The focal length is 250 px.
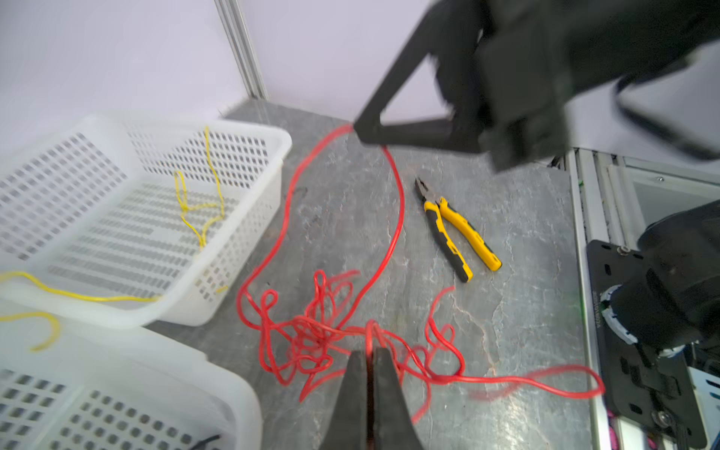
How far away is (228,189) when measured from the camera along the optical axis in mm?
410

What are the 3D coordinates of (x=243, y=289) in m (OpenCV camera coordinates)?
(-0.152, 0.079, 0.317)

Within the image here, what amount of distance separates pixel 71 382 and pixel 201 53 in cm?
57.3

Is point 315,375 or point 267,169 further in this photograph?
point 267,169

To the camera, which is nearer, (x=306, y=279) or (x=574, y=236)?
(x=306, y=279)

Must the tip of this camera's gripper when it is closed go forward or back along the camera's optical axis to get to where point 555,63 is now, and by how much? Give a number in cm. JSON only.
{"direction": "back", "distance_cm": 1.7}

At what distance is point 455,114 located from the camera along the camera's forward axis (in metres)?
0.121

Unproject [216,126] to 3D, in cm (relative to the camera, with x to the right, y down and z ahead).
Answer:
(-21.0, -12.7, 35.7)

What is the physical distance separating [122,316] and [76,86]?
42.8cm

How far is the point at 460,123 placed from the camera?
0.398ft

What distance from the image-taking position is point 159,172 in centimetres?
43.2

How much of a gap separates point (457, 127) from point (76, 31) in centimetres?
58.2

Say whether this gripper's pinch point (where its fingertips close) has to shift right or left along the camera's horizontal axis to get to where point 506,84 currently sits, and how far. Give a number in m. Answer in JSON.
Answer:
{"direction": "right", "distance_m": 0.049}

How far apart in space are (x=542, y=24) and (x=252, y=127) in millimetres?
354

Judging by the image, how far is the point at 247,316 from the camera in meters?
0.295

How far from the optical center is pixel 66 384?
0.240 m

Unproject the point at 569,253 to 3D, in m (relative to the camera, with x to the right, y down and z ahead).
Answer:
(0.273, 0.040, 0.337)

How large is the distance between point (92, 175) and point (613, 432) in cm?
70.5

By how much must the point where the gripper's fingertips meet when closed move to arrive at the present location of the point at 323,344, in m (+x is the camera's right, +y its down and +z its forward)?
(-0.044, 0.073, 0.180)

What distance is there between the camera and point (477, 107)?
0.114 meters

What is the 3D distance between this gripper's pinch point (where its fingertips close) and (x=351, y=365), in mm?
13

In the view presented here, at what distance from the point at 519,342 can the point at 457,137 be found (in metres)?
0.247

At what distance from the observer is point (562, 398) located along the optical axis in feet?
0.788

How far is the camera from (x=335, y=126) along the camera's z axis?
541 mm

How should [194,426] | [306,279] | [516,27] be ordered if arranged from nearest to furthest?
[516,27]
[194,426]
[306,279]

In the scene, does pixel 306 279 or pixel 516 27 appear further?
pixel 306 279

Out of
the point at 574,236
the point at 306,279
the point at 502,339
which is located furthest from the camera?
the point at 574,236
